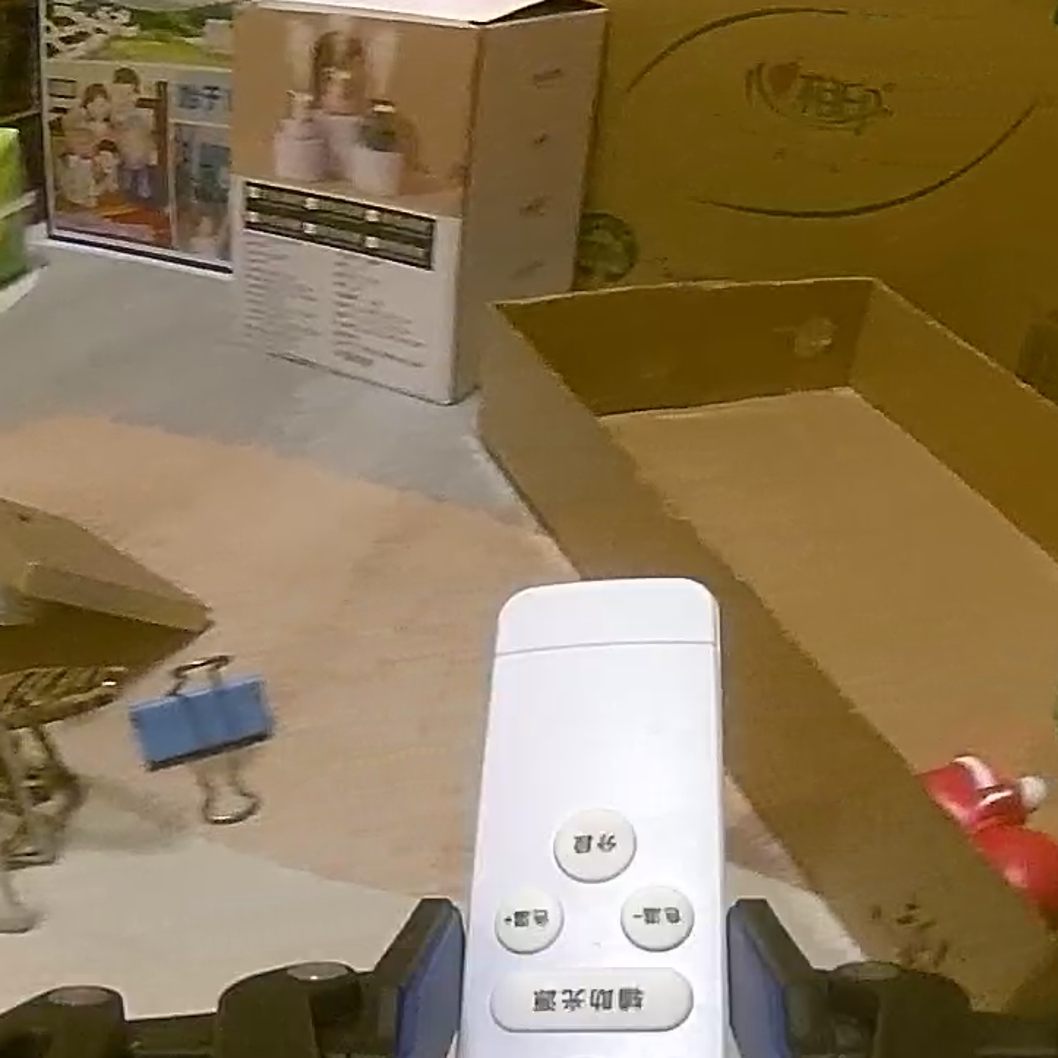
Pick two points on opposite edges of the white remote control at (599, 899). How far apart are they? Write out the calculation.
True size ≈ 3.5 cm
Endpoints: (470, 899), (722, 899)
Size in pixels = 722 − 470 = 252 px
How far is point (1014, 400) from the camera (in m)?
0.45
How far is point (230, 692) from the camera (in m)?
0.31
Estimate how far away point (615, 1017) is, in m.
0.14
